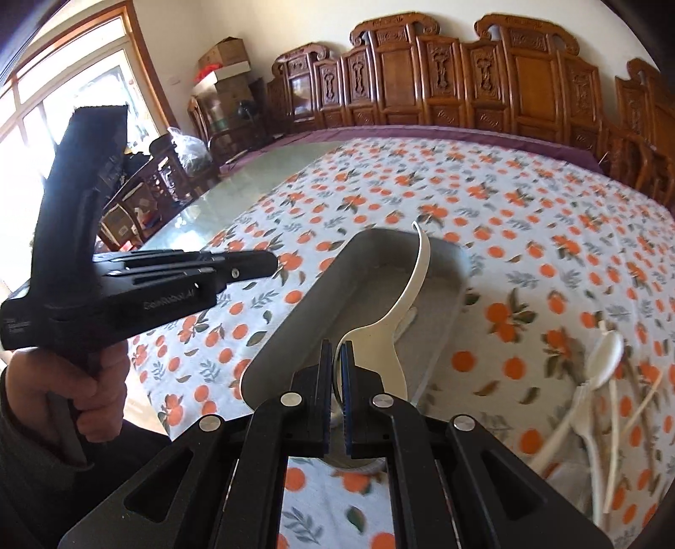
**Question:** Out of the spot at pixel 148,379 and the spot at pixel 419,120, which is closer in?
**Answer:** the spot at pixel 148,379

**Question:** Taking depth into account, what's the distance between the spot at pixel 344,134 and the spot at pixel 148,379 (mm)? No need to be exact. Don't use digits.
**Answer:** one thousand three hundred forty-four millimetres

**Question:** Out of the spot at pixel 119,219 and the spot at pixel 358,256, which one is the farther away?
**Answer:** the spot at pixel 119,219

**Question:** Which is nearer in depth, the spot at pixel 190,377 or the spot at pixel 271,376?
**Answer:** the spot at pixel 271,376

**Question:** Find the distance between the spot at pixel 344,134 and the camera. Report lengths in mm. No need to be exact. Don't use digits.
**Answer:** one thousand two hundred five millimetres

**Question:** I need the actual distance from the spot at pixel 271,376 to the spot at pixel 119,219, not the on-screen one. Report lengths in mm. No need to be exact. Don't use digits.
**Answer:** one thousand five hundred sixty-six millimetres

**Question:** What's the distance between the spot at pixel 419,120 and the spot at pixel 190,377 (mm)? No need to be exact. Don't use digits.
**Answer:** one thousand three hundred eighty-nine millimetres

